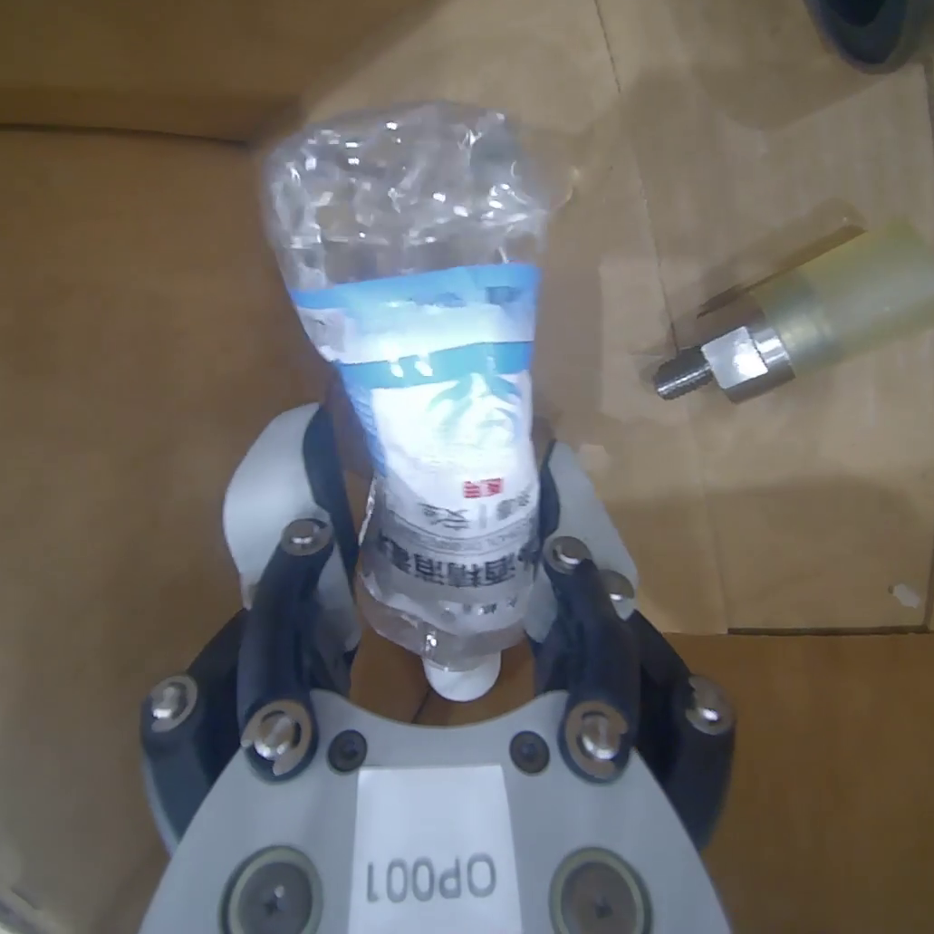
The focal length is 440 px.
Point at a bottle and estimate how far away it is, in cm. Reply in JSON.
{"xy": [408, 221], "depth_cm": 8.2}
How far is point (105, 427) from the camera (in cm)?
9.9
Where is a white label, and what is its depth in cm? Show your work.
Location: (431, 835)
Edge pixels: (354, 849), (513, 849)
Apparent size = 513 - 354 = 159 px
Real size: about 2.1 cm
Depth = focal length * real size / apparent size = 440 * 2.1 / 159 = 5.8 cm
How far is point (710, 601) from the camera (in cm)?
16.1
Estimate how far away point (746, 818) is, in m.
0.113
